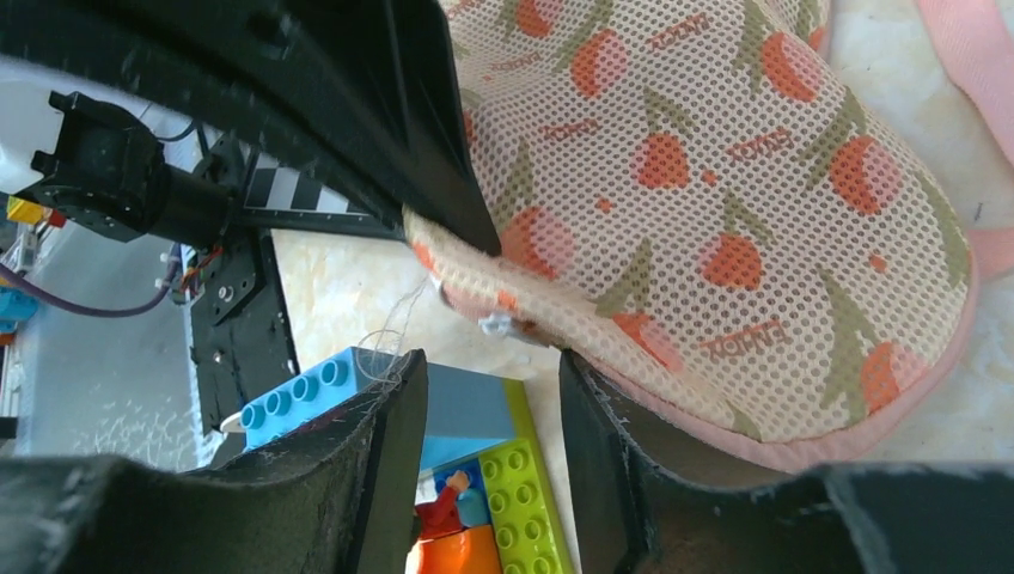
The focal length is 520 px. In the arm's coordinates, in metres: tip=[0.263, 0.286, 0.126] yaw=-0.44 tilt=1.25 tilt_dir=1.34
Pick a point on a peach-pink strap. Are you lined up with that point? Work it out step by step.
Peach-pink strap: at (973, 42)
Spot straight below the gripper: (625, 401)
Gap right in the image ≈ 0.152 m
Gap up in the image ≈ 0.126 m
Image right, in the arm's axes = (cos(yaw), sin(yaw)) = (cos(-0.44), sin(-0.44)) = (0.905, -0.426)
Image up, in the arm's axes = (-sin(yaw), cos(yaw)) = (0.426, 0.905)
Move = gap right * image right + gap up * image up = 0.152 * (0.905, -0.426) + 0.126 * (0.426, 0.905) = (0.191, 0.049) m
New position = tip + move = (0.263, 0.286) + (0.191, 0.049) = (0.454, 0.335) m
Distance to move = sqrt(0.191^2 + 0.049^2) = 0.197 m
Lined up (within 0.02 m)? 0.197 >= 0.02, so no
